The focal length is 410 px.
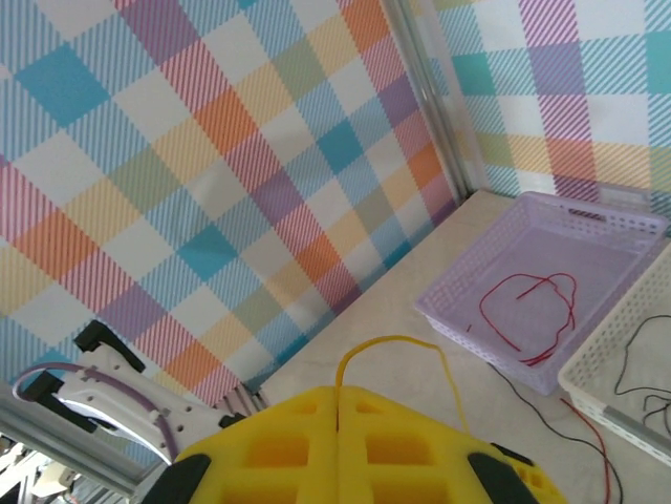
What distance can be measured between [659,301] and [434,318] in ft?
1.086

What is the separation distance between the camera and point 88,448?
77.3 cm

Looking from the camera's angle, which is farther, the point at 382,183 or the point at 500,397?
the point at 382,183

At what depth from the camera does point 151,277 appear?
756 millimetres

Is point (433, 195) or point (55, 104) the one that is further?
point (433, 195)

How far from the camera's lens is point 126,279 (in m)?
0.736

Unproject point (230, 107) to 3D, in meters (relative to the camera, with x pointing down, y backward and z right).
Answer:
(-0.260, -0.733, -0.179)

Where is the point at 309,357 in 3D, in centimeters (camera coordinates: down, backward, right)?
(22.3, -88.4, -4.5)

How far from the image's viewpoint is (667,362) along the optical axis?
1.813 feet

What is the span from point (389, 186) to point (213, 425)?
72.0 cm

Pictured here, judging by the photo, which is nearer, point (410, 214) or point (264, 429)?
point (264, 429)

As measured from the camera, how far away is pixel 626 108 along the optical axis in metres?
0.621

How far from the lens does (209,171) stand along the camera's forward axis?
749 mm

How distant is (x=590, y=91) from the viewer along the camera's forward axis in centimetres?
64.7

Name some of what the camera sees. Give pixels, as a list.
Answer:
- yellow cable (383,339)

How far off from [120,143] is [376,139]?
511 millimetres

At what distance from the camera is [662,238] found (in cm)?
65.2

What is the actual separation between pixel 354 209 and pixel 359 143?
5.73 inches
